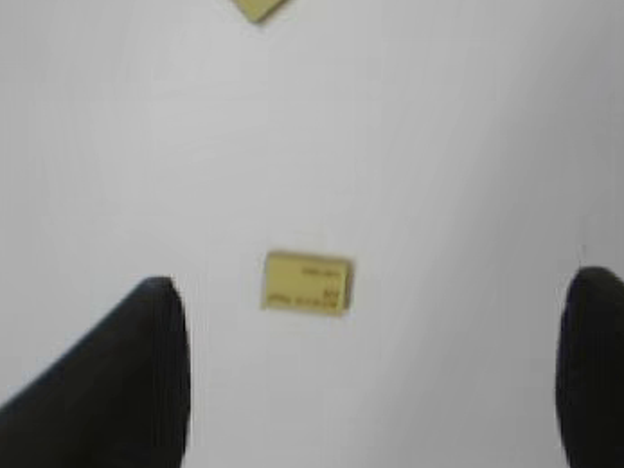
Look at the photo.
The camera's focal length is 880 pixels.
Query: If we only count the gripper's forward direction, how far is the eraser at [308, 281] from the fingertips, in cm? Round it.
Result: 19cm
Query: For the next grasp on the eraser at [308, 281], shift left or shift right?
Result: left
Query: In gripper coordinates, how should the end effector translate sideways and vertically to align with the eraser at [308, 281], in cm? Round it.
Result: left: 2cm and down: 11cm
